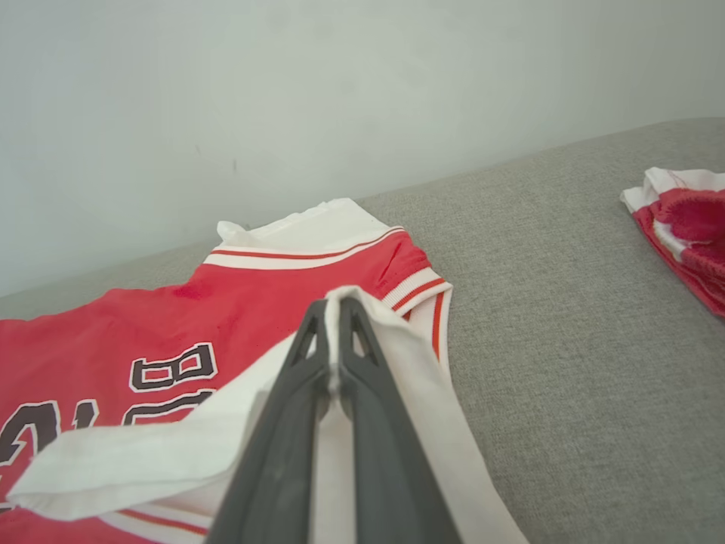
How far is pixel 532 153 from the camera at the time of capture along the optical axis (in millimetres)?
483

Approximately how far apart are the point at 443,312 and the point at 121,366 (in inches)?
8.38

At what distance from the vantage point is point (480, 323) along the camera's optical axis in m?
0.198

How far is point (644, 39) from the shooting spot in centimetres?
41.1

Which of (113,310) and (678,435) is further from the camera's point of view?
(113,310)

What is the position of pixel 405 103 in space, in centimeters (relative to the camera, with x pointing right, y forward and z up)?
(4.8, 44.4, 19.3)

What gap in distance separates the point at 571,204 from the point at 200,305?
0.865ft

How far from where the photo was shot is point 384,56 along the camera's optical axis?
1.360 feet

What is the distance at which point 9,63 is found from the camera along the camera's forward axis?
15.60 inches

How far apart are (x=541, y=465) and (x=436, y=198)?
218 millimetres

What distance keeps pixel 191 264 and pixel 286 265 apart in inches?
5.14

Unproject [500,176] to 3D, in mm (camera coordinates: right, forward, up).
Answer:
(112, 314, 78)

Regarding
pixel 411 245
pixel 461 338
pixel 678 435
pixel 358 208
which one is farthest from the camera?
pixel 358 208

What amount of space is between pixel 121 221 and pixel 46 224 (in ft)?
0.384

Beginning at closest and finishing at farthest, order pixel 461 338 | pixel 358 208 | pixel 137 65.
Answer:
pixel 461 338 < pixel 358 208 < pixel 137 65

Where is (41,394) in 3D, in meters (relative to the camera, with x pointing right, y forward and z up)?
(-0.223, 0.237, -0.084)

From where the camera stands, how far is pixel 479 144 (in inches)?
18.74

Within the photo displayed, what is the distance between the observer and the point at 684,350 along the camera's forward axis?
0.162 metres

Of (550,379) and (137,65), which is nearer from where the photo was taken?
(550,379)

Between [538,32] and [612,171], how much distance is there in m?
0.222

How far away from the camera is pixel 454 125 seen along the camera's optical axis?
461 mm

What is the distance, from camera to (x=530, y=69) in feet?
1.400

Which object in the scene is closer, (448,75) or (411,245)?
(411,245)
